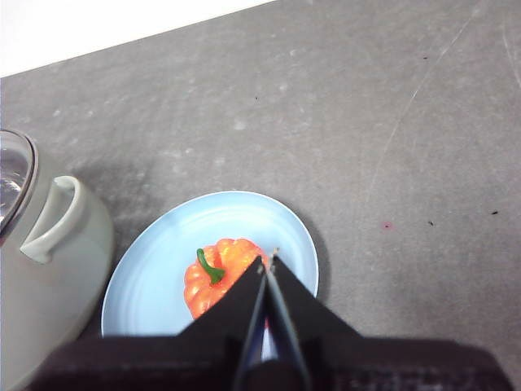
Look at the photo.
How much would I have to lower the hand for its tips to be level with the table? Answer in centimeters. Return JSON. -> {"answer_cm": 18.3}
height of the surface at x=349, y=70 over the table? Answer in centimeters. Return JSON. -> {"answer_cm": 0.0}
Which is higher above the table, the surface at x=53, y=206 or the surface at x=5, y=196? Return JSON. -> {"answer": "surface at x=53, y=206"}
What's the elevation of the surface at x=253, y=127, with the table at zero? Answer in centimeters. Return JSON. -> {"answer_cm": 0.0}
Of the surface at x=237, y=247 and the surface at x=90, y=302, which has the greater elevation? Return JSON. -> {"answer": "surface at x=237, y=247"}
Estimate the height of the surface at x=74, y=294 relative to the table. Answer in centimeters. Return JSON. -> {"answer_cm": 5.5}
